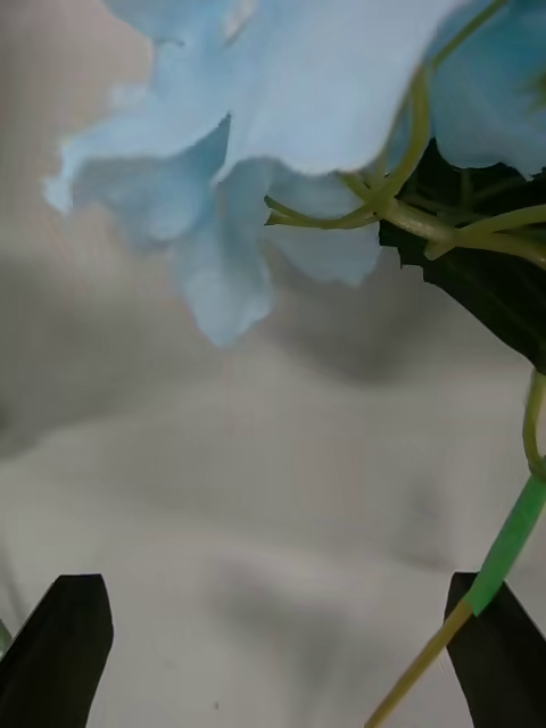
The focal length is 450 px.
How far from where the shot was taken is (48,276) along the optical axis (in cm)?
13.0

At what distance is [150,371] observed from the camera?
0.13 meters

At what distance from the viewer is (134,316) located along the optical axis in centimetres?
12.9

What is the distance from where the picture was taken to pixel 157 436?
0.13 meters

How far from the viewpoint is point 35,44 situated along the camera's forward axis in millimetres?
118

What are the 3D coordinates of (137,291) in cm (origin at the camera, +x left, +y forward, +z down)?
(3.7, 12.7, -2.1)

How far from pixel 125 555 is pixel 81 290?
0.08 m

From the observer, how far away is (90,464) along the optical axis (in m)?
0.14

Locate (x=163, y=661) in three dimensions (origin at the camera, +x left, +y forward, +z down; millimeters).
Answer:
(35, 150, 100)

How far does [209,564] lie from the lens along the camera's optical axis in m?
0.13

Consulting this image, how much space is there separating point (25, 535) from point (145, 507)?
5.0 centimetres

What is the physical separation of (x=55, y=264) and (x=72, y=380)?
0.04 m

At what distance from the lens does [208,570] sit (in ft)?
0.44

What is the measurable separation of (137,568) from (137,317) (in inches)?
3.12

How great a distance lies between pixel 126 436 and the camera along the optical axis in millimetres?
137

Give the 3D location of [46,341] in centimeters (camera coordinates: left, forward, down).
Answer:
(6.7, 13.5, -0.7)

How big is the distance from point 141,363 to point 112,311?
0.02 meters

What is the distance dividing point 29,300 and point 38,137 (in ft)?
0.15
